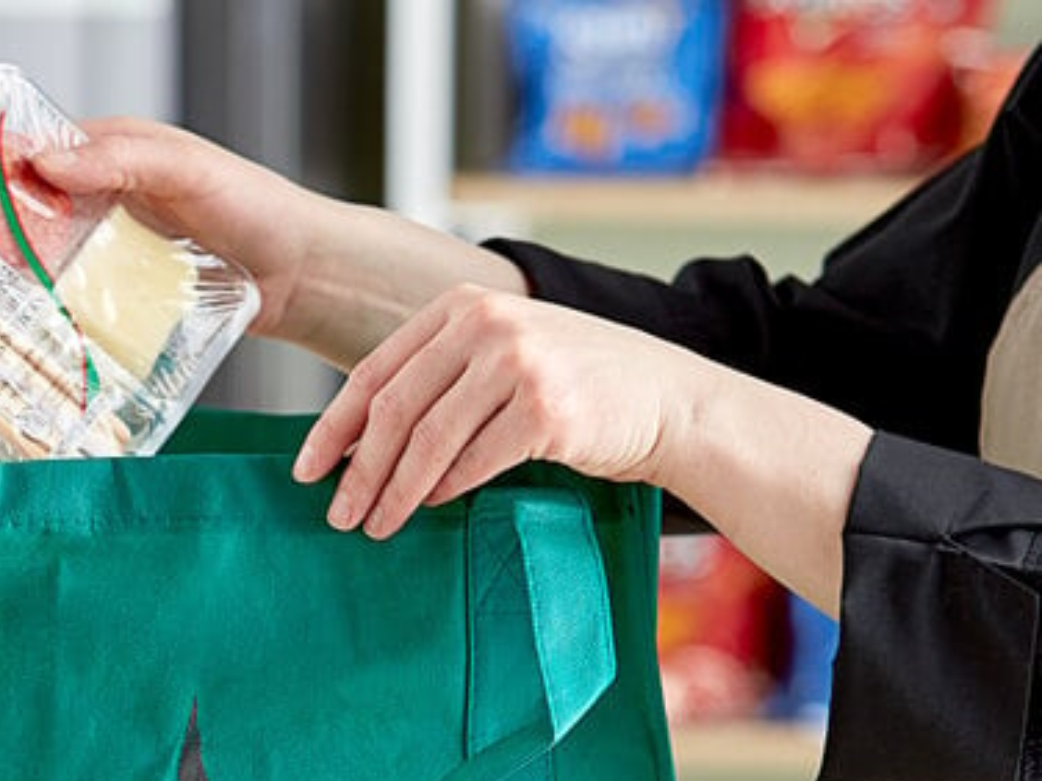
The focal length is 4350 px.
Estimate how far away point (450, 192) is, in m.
2.498
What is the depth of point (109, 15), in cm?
260.3
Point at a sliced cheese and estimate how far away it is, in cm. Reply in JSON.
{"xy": [128, 289], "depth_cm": 145.7}
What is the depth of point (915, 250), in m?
1.622
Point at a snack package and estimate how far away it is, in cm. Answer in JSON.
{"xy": [31, 292], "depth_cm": 142.9}
